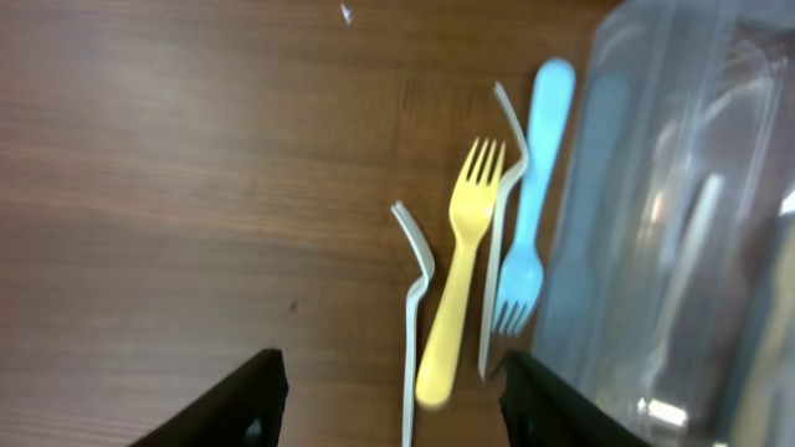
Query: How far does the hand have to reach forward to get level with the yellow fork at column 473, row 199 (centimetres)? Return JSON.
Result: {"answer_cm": 13.9}
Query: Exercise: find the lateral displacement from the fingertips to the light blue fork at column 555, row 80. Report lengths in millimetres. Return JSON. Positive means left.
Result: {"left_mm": -86}
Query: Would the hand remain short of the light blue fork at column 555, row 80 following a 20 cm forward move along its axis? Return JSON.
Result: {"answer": false}
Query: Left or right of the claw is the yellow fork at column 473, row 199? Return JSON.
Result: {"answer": "right"}
